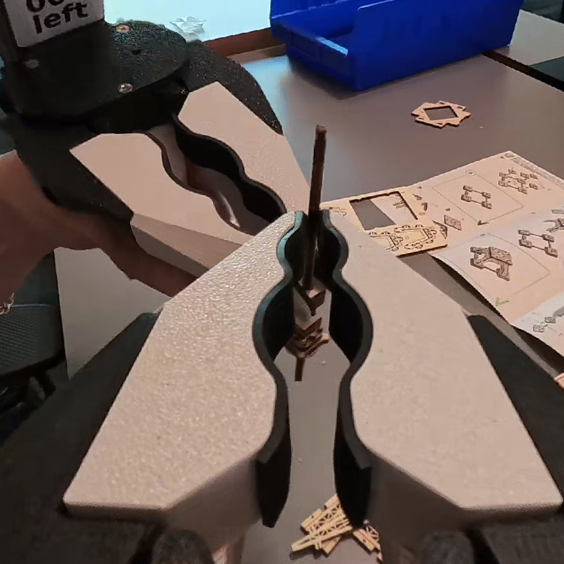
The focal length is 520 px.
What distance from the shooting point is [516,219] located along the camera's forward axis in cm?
41.7

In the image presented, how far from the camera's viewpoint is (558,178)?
1.495ft

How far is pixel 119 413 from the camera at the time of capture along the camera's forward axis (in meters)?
0.078

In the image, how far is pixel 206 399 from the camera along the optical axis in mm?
79

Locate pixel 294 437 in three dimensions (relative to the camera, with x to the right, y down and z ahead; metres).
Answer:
(0.008, 0.088, 0.299)

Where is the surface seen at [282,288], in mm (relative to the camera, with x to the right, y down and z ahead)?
(0, 1, 102)

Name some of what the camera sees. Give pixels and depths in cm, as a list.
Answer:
- blue bin [397, 18]: 58.6 cm

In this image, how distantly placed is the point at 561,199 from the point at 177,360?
44.3 centimetres

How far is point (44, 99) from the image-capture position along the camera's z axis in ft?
0.634

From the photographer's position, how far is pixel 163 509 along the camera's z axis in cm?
6.5

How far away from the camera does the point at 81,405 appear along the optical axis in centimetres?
7.9

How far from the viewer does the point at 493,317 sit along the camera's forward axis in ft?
1.143
